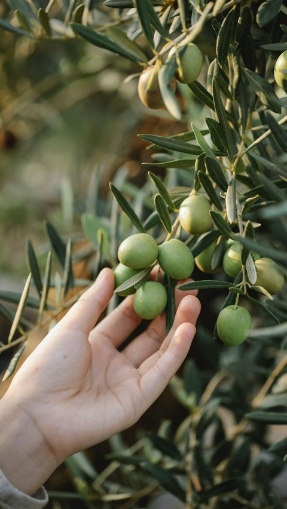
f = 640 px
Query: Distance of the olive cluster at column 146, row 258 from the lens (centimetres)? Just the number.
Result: 36.2
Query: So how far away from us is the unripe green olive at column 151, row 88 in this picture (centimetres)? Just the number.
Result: 35.9
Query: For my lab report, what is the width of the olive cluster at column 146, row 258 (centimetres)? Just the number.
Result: 4.3
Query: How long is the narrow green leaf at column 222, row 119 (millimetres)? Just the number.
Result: 48
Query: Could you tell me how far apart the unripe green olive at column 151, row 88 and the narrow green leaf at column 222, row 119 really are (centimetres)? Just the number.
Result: 4.4
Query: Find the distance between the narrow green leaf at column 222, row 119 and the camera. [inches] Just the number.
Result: 13.9
